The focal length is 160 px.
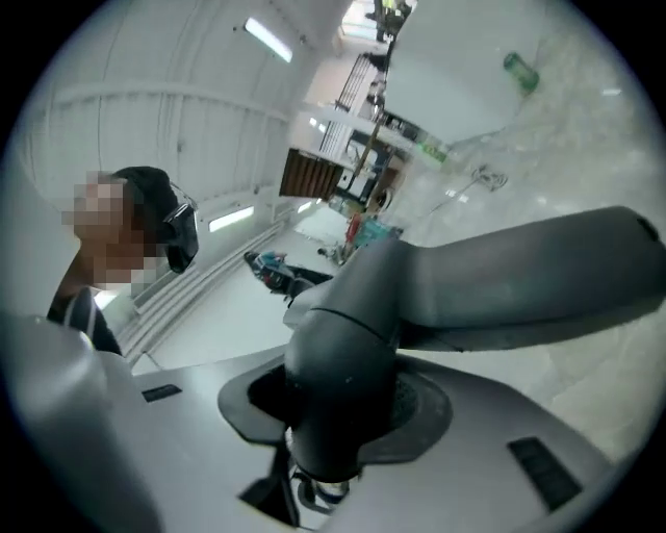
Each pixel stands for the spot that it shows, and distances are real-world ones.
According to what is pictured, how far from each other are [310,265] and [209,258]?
98.15 inches

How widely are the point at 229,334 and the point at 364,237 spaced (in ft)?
8.81

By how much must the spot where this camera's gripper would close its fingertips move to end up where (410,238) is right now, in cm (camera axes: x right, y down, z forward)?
(50.7, -24.9, 91.3)

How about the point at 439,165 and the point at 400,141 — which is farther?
the point at 400,141

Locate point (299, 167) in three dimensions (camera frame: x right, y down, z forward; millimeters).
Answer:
(-1065, -2762, 3837)

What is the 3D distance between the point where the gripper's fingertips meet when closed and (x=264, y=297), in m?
3.41

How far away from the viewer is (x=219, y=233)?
2725mm

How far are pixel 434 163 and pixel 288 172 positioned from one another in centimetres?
382.8

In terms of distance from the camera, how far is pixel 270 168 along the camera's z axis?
10.514 ft

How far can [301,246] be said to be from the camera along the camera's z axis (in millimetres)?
4867

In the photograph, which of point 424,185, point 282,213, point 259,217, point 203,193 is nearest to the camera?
point 424,185

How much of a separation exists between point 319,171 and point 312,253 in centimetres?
254.9

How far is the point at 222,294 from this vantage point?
2.72 m

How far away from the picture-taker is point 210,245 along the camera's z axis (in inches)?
103.20

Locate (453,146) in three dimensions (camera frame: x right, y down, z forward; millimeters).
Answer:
(818, -861, 798)

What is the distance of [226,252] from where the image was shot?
3.18 metres

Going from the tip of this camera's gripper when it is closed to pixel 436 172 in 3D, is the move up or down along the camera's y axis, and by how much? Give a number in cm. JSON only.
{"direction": "up", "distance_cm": 77.7}

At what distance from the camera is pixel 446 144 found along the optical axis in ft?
2.91

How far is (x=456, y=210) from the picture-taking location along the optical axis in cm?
60.6

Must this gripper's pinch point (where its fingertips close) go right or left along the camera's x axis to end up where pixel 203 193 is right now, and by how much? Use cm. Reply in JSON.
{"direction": "left", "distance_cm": 217.8}

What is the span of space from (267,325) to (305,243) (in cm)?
304.9

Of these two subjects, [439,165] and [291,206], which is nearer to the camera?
[439,165]

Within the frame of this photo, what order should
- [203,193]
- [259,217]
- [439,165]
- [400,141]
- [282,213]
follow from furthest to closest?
[282,213] → [259,217] → [400,141] → [203,193] → [439,165]

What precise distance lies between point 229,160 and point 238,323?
113.51 inches

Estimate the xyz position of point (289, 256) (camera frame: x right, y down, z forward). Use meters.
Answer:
(-1.354, -0.304, 4.316)

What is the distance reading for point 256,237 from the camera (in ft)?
12.06
